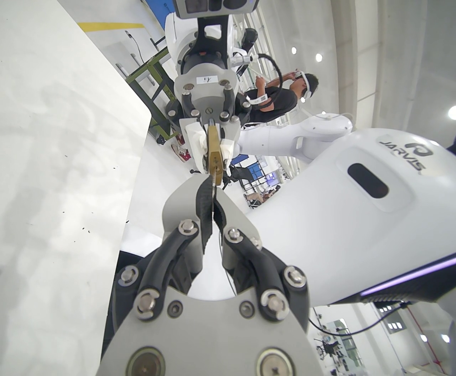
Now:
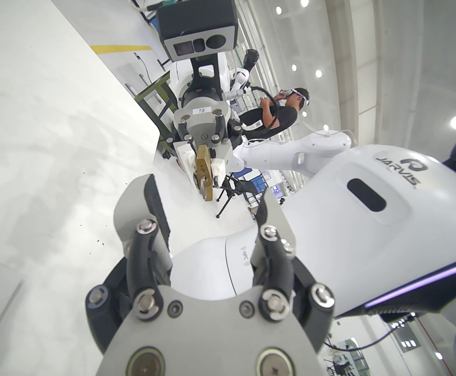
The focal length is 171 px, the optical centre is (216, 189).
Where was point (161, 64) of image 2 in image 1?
[155, 43]
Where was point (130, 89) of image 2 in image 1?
[121, 69]
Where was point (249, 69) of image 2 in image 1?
[247, 50]
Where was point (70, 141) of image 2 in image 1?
[50, 121]
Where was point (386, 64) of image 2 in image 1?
[387, 50]
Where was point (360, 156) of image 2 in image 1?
[362, 140]
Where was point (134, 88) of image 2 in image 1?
[125, 68]
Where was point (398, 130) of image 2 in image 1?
[395, 118]
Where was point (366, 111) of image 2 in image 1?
[365, 98]
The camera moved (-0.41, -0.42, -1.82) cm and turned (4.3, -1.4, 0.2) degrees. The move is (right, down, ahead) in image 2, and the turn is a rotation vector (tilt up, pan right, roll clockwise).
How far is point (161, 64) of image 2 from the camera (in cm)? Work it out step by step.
Same point in image 1: (155, 43)
Lens distortion: too large to triangulate
Depth ~ 354.3 cm
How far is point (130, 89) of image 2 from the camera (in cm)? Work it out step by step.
Same point in image 1: (121, 69)
Lens distortion: too large to triangulate
Depth ~ 198.1 cm
